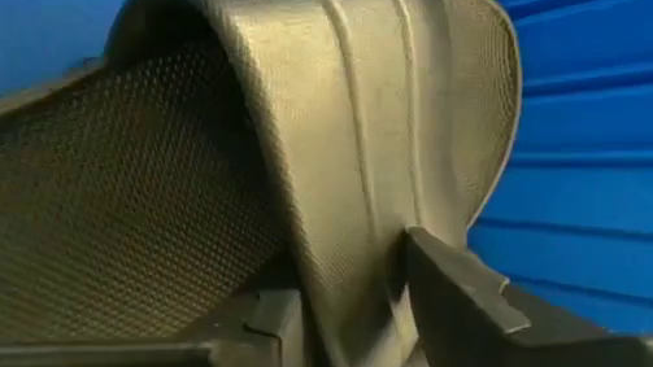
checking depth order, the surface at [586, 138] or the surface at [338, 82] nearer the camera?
the surface at [338, 82]

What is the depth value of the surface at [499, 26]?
approximately 15.2 centimetres

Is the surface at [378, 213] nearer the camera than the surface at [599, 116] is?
yes

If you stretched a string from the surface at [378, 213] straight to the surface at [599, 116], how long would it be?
approximately 11.1 centimetres

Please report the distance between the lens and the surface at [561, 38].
approximately 15.5 centimetres

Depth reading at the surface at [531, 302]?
approximately 6.8 centimetres

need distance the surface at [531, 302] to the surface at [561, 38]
approximately 12.6 centimetres

